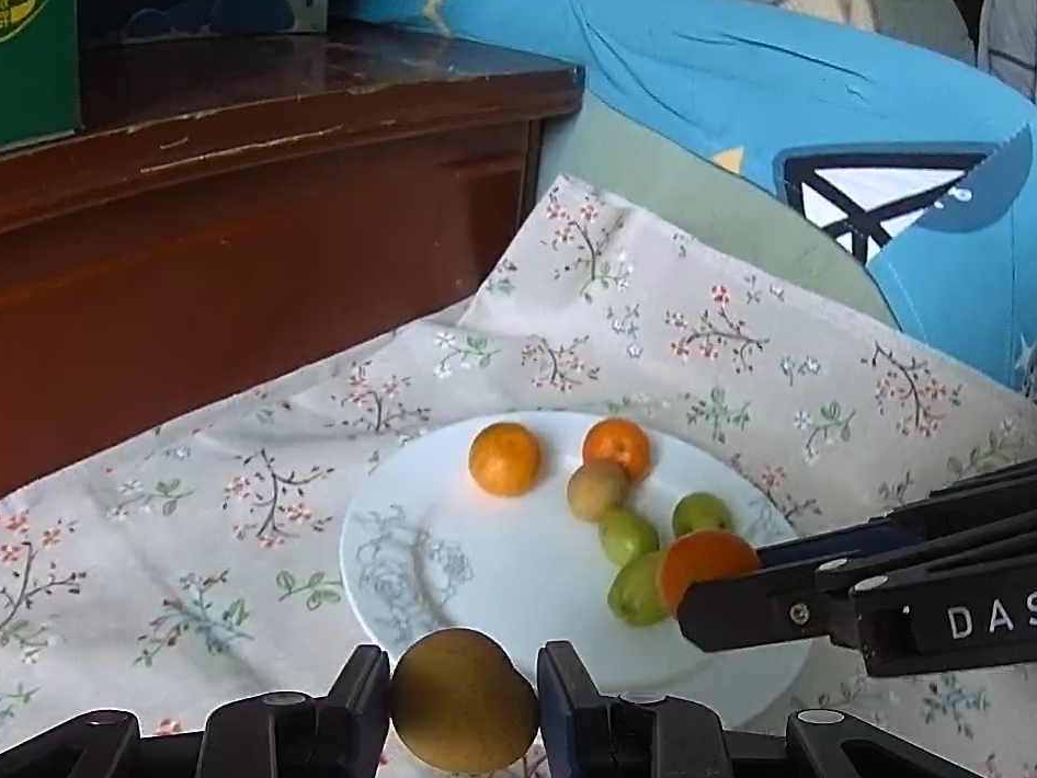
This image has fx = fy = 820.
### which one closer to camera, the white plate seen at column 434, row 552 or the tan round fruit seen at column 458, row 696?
the tan round fruit

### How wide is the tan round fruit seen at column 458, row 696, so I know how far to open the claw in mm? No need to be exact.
25 millimetres

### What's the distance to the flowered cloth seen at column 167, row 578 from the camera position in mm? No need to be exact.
326 millimetres

